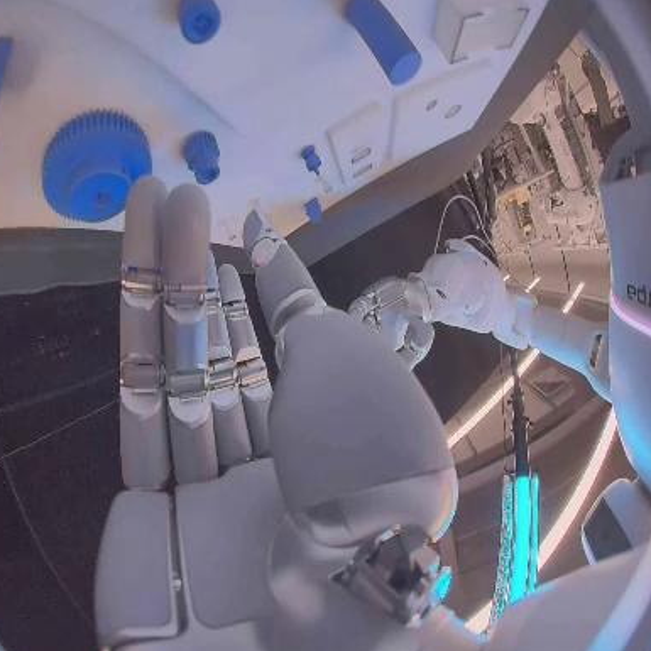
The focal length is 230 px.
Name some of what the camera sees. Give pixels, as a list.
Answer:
- blue gear (97, 164)

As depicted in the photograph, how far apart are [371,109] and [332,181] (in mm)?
110

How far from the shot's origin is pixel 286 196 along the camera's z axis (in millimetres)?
246

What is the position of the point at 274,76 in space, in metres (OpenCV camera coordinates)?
(-0.023, -0.106, 0.091)

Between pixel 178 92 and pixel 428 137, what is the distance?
290 millimetres

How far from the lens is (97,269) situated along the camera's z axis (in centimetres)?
14.3

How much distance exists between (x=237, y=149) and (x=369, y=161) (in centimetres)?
16.3

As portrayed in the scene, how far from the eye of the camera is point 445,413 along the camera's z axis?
128.3 centimetres

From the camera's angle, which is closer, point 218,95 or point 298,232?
point 218,95

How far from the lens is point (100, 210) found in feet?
0.25

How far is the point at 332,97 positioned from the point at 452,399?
58.28 inches

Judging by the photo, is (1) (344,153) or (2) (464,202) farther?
(2) (464,202)

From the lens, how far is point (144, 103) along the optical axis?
65 mm

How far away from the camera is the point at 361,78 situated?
127 mm

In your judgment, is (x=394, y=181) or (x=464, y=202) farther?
(x=464, y=202)

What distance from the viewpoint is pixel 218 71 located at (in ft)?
0.23

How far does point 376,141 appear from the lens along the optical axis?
8.20 inches

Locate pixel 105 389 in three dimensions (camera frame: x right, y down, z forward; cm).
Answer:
(-62.8, 15.6, 45.0)
